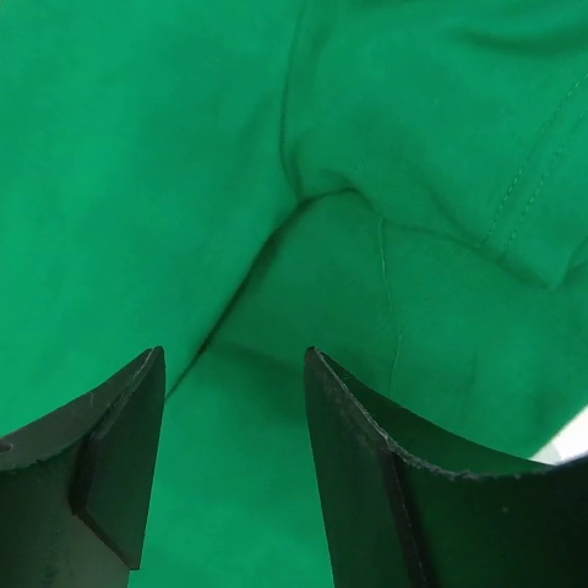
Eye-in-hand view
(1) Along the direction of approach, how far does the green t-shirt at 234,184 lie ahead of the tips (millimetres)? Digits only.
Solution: 47
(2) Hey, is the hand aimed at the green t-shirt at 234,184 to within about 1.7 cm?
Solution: No
